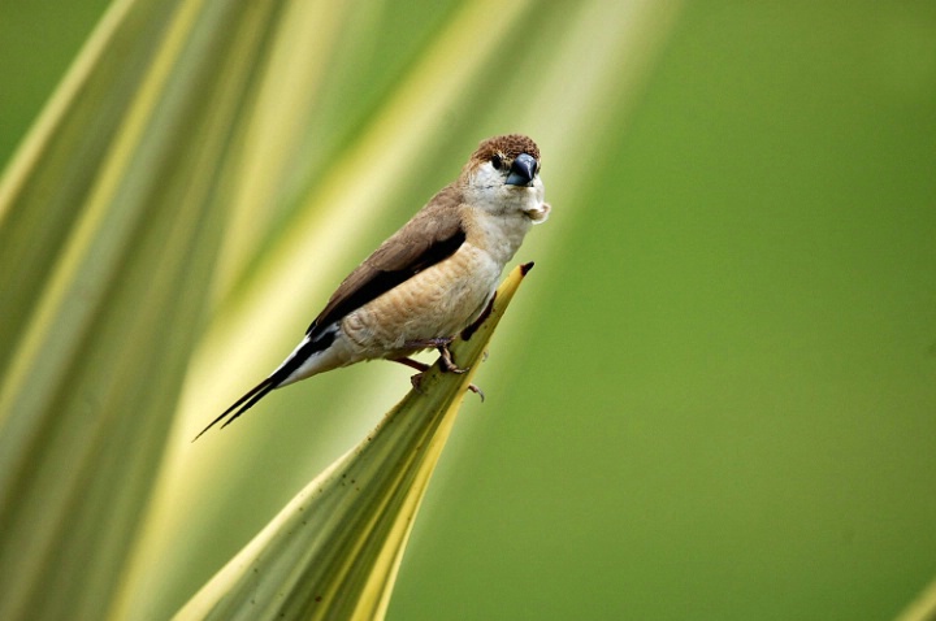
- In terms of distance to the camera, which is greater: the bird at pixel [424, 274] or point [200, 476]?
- the bird at pixel [424, 274]
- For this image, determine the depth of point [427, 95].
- 27.9 cm
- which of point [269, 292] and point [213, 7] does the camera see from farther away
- point [269, 292]
